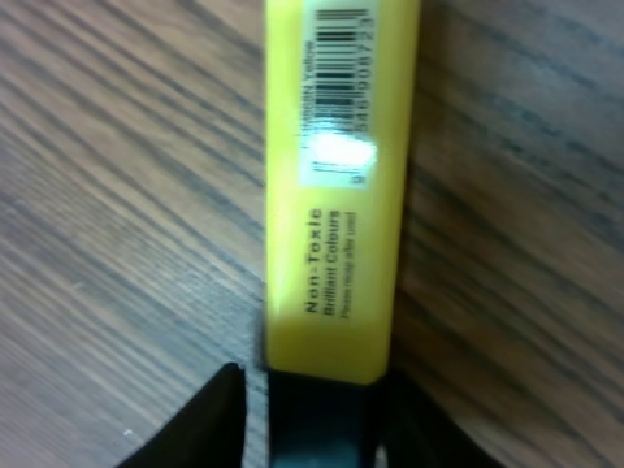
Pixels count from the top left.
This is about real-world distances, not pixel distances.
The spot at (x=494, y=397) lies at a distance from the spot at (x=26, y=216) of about 0.121 m.
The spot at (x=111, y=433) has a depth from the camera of 0.122 m.
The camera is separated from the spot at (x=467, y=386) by 0.092 m.
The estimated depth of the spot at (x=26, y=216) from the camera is 0.109 m.
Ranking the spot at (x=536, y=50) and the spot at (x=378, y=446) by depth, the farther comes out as the spot at (x=378, y=446).
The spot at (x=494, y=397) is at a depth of 0.091 m.
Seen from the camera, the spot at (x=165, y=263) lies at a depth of 0.102 m.
